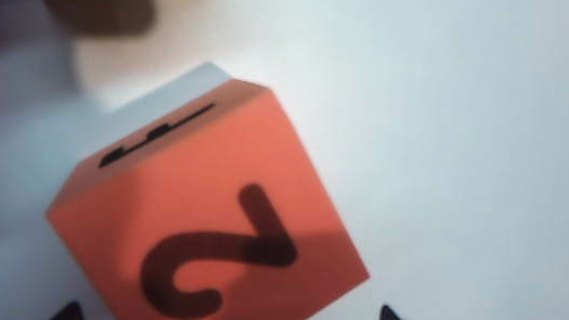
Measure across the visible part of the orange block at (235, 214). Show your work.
Physical size ≈ 4.9 cm
Endpoints: (104, 297), (312, 167)
Size in pixels = √((312 - 104)² + (297 - 167)²) = 245 px
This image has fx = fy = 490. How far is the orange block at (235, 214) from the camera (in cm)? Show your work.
Distance = focal length × physical size / size in pixels = 490 × 4.9 / 245 = 9.8 cm
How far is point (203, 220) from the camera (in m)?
0.099
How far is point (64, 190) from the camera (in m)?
0.108
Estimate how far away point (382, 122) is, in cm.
16.4
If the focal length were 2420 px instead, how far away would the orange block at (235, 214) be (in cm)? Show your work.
Distance = focal length × physical size / size in pixels = 2420 × 4.9 / 245 = 48.4 cm
